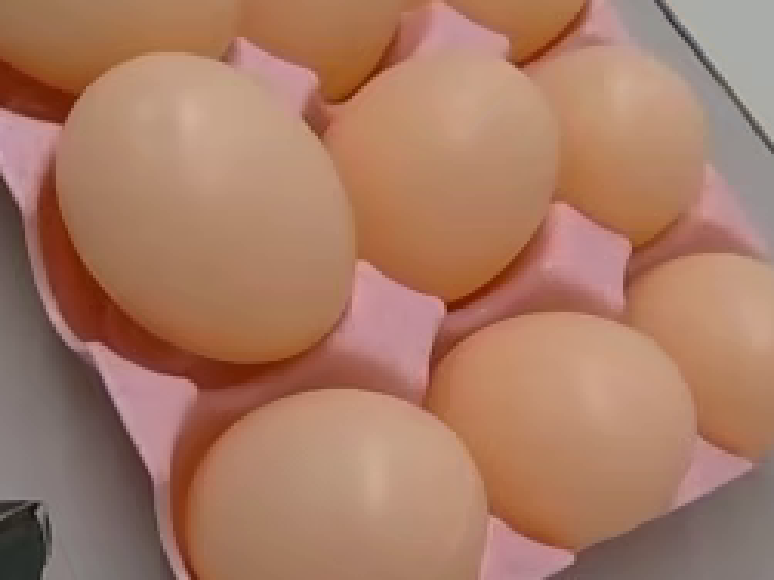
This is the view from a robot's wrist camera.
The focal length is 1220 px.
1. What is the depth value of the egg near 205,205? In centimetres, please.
Looks like 17.2 centimetres.
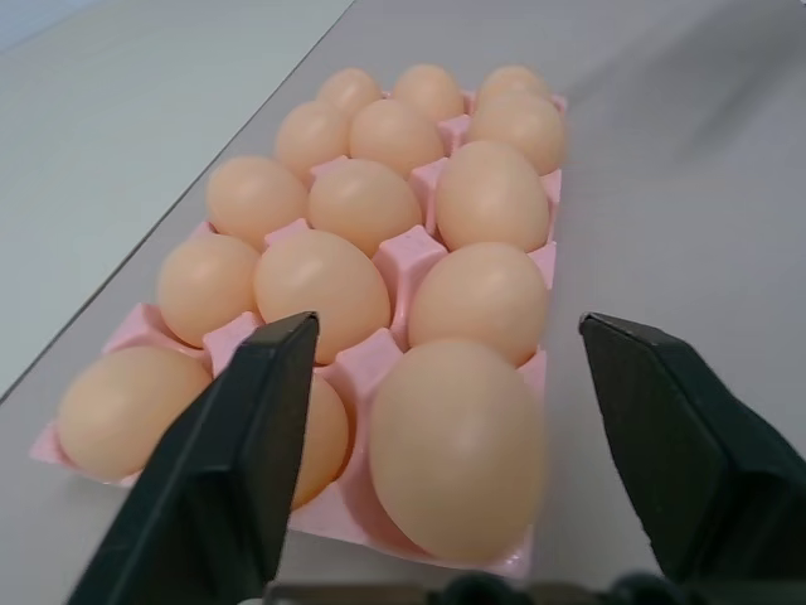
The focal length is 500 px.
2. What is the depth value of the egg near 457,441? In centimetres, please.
Looks like 9.6 centimetres.
